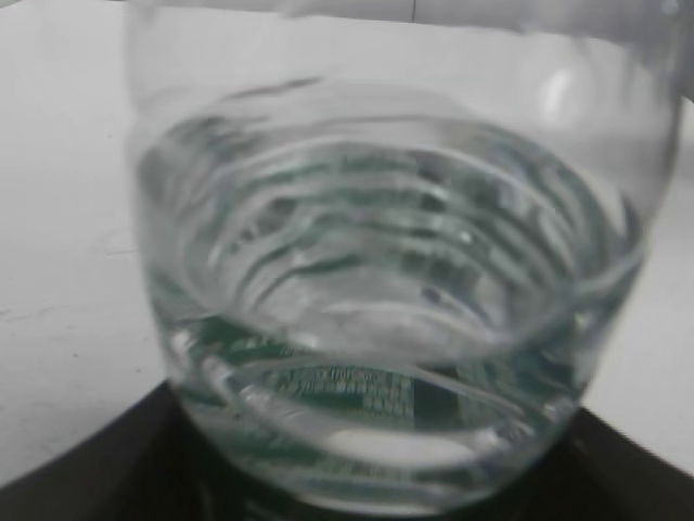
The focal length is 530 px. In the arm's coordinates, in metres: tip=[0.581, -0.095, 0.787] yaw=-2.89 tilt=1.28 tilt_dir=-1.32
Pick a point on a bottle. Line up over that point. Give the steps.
Bottle: pixel (390, 293)
Going straight down, the gripper lands at: (355, 463)
Gap right in the image: about 0.013 m
Gap up in the image: about 0.067 m
Image right, in the arm's axes = (cos(yaw), sin(yaw)) = (cos(-2.89), sin(-2.89)) = (-0.969, -0.249)
Image up, in the arm's axes = (-sin(yaw), cos(yaw)) = (0.249, -0.969)
Move = gap right * image right + gap up * image up = 0.013 * (-0.969, -0.249) + 0.067 * (0.249, -0.969) = (0.004, -0.068) m
New position = tip + move = (0.581, -0.095) + (0.004, -0.068) = (0.585, -0.163) m
Length of the move = sqrt(0.004^2 + (-0.068)^2) = 0.068 m
Lined up already (within 0.02 m)? 0.068 >= 0.02, so no
